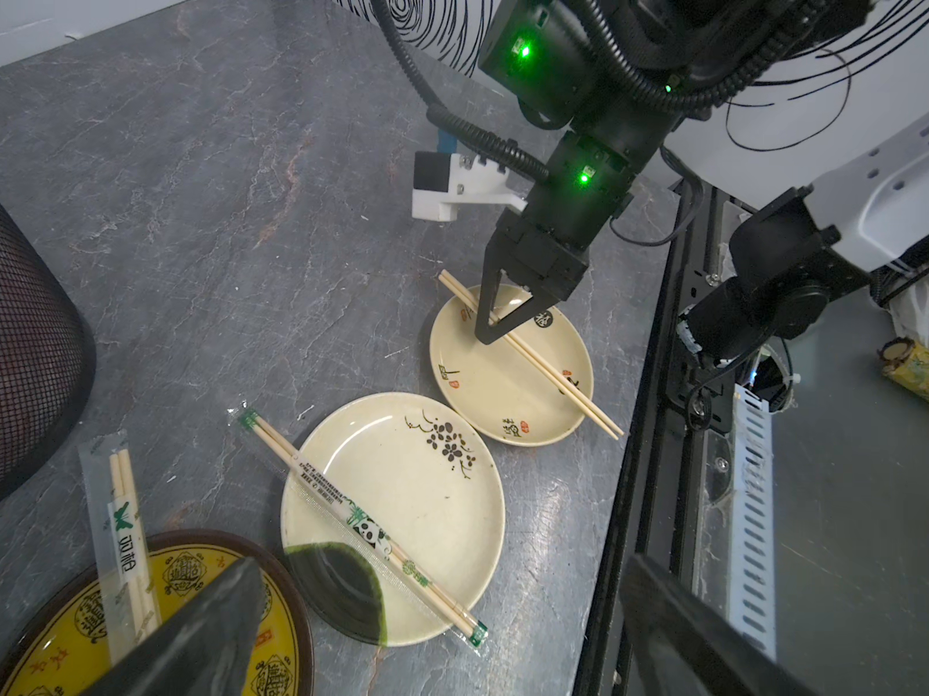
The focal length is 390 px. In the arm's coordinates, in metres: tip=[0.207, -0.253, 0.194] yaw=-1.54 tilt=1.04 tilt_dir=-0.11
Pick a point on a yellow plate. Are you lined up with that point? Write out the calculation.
Yellow plate: at (58, 658)
Going straight down, the gripper lands at: (373, 595)
Gap right in the picture ≈ -0.160 m
Gap up in the picture ≈ -0.027 m
Picture right, in the arm's axes = (cos(yaw), sin(yaw)) = (cos(-1.54), sin(-1.54)) = (0.031, -1.000)
Picture up, in the arm's axes = (-sin(yaw), cos(yaw)) = (1.000, 0.031)
Move = gap right × picture right + gap up × picture up = -0.160 × (0.031, -1.000) + (-0.027) × (1.000, 0.031) = (-0.032, 0.159) m
New position = tip + move = (0.207, -0.253) + (-0.032, 0.159) = (0.175, -0.094) m
Length of the move = √((-0.032)² + 0.159²) = 0.162 m
Lined up (within 0.02 m)? 0.162 ≥ 0.02, so no
